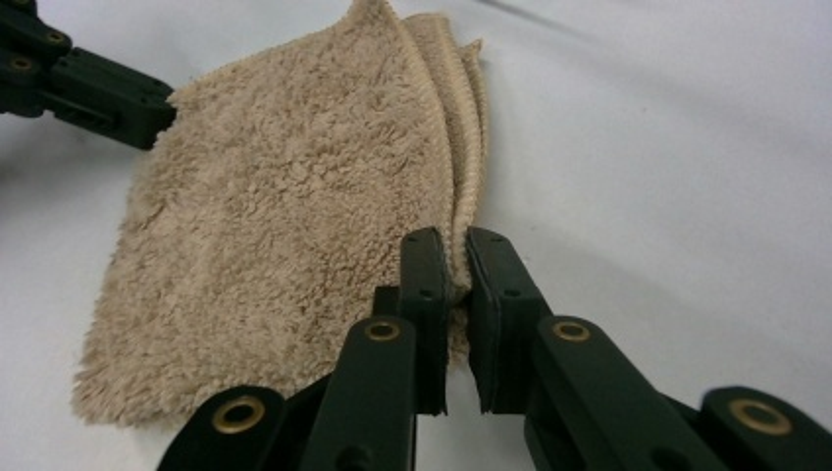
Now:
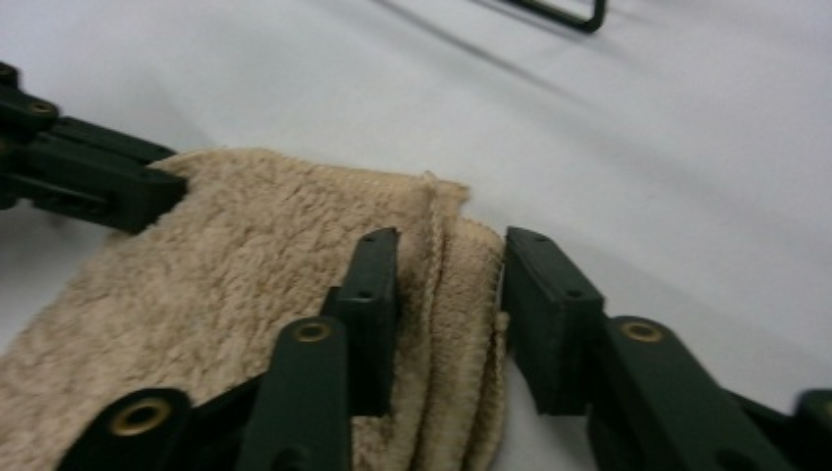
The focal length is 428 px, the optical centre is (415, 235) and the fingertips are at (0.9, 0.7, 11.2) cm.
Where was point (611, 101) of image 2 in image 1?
[610, 32]
